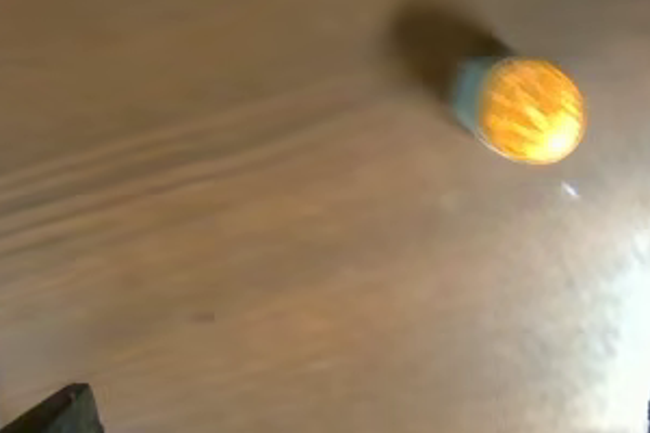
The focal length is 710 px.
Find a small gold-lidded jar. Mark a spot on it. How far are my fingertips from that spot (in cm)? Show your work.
Where the fingertips would meet: at (345, 424), depth ≈ 9.5 cm
Small gold-lidded jar: at (518, 100), depth ≈ 26.8 cm
Ahead = object depth - fingertip depth = 26.8 - 9.5 = 17.3 cm
Right of the fingertips ≈ 6.6 cm
Down from the fingertips ≈ -6.0 cm
Distance = √(ahead² + right² + down²) = √(17.3² + 6.6² + (-6.0)²) = 19.5 cm
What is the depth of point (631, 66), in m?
0.320
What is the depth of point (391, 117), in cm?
32.0
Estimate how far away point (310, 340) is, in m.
0.339
